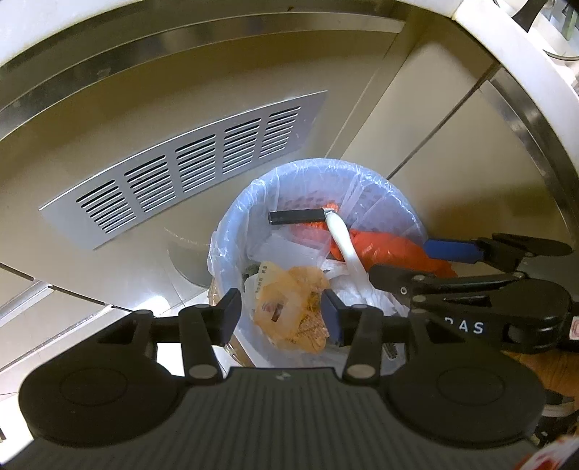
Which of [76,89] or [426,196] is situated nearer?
[76,89]

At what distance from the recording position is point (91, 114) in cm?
10.0

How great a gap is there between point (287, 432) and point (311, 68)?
0.201m

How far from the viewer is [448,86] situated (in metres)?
0.193

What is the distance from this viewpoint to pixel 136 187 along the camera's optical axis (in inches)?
6.89

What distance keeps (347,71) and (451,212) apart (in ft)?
0.634

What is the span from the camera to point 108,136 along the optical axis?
0.121m

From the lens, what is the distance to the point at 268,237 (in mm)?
347

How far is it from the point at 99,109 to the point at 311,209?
11.78 inches

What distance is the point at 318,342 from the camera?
22.3 centimetres

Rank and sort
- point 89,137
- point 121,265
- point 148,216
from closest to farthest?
point 89,137
point 148,216
point 121,265

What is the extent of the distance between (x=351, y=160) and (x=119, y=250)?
0.321 meters

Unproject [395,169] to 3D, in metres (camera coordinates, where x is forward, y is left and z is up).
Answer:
(0.312, -0.143, 0.075)

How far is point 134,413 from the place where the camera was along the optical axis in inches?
1.54

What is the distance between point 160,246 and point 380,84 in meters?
0.297

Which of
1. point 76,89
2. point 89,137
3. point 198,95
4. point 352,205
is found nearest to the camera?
point 76,89

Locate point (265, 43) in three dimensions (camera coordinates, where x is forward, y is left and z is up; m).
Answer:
(0.127, 0.009, 0.106)

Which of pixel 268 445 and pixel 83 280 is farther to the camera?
pixel 83 280

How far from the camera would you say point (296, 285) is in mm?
228

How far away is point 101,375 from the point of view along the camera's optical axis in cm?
4.8

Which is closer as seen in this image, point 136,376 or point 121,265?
point 136,376

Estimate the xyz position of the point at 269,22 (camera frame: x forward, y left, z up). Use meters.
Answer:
(0.114, 0.007, 0.111)

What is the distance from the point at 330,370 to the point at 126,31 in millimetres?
142
